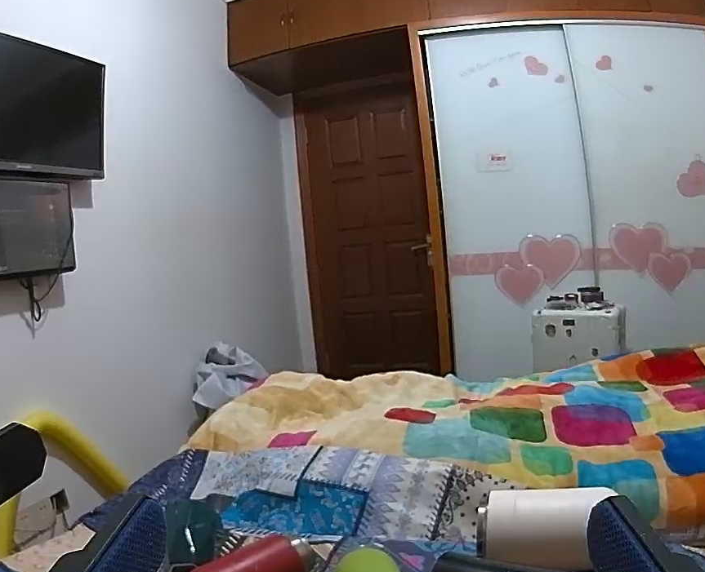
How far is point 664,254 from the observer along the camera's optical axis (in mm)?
2013

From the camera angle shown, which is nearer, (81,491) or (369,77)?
(81,491)

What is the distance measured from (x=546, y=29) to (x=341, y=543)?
7.986 ft

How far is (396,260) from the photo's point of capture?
3058 millimetres

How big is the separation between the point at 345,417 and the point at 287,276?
2.247 metres

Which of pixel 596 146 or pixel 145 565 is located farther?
pixel 596 146

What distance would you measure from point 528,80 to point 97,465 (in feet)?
7.936

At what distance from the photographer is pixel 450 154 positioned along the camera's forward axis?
2335 mm

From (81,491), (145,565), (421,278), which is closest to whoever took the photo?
(145,565)

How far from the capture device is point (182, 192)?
2186 mm

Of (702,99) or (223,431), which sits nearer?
(223,431)

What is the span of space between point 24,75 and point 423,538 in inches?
64.19

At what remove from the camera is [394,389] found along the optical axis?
1.226 metres

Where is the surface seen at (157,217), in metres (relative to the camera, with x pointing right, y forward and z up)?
(-0.813, 2.004, 0.305)

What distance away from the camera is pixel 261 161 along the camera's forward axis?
2.955 meters

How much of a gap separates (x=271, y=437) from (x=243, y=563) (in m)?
0.551

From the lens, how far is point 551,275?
2211mm

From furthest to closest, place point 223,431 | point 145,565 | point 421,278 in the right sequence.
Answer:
point 421,278 > point 223,431 > point 145,565

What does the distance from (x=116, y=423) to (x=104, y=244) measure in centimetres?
64.8

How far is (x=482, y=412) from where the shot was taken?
3.053ft

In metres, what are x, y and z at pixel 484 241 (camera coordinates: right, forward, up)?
(0.613, 2.311, 0.215)

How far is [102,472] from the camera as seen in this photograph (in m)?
1.472

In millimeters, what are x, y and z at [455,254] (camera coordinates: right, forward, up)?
(482, 2361, 156)
